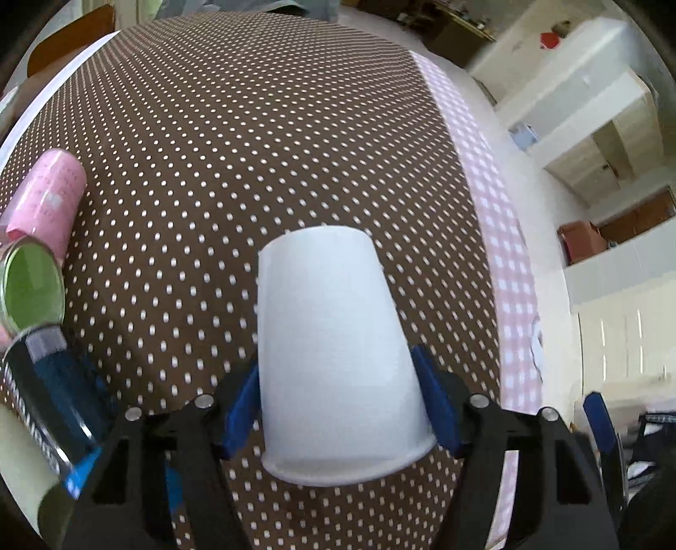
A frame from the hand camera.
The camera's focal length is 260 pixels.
Does the point at (422,70) fall at a range of less than 0.6 m from the camera? Answer: yes
Please tell me whether the point at (456,263) or the brown dotted tablecloth at (253,147) is farther from the camera. Reply in plain English. Answer: The point at (456,263) sits farther back.
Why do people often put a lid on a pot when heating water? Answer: A lid keeps the heat in, so the water boils faster.
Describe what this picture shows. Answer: A black and blue gripper holds an upside-down white cup over a table with a brown dotted cloth, with several colourful cylindrical containers on the left and a room in the background.
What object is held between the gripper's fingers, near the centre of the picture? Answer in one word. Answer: Cup
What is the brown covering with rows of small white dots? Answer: A tablecloth
